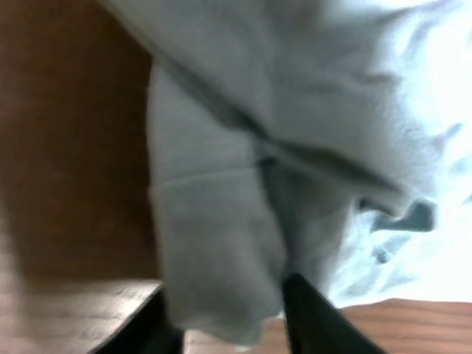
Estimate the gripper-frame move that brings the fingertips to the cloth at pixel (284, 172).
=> right 16 millimeters, then up 30 millimeters, then forward 19 millimeters
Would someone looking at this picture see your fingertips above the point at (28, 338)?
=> yes
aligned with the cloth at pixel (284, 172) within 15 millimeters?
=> no
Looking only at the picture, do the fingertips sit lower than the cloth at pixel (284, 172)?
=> yes
